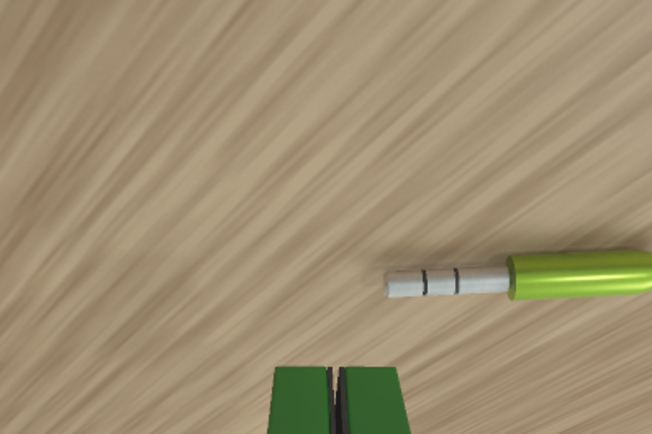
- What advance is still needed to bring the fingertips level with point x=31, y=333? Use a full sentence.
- The approach-axis offset between the TCP and point x=31, y=333 is 2.3 inches.
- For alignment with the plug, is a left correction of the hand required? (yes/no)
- no
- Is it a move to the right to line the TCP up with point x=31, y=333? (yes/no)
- no
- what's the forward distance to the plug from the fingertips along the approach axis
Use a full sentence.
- The plug lies ahead of the gripper tips, along the gripper axis, by 2.0 inches.
